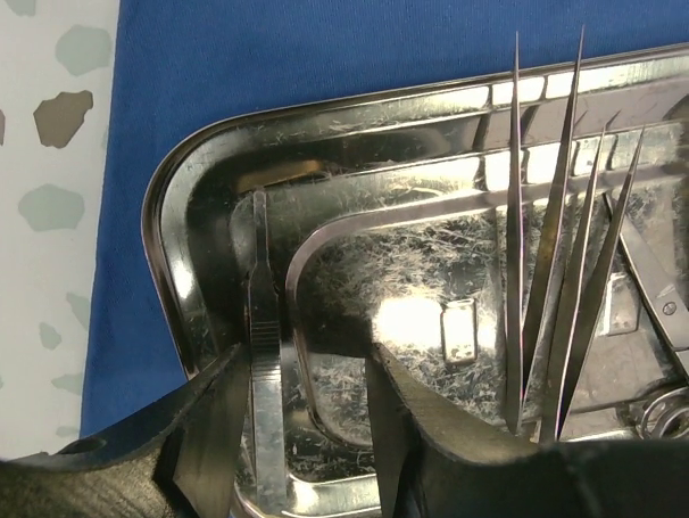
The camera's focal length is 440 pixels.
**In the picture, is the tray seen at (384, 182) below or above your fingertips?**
above

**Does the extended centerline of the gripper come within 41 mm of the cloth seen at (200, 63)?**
no

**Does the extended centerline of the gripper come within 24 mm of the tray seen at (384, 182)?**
no

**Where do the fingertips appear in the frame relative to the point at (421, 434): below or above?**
above

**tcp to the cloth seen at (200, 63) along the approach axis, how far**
45 mm

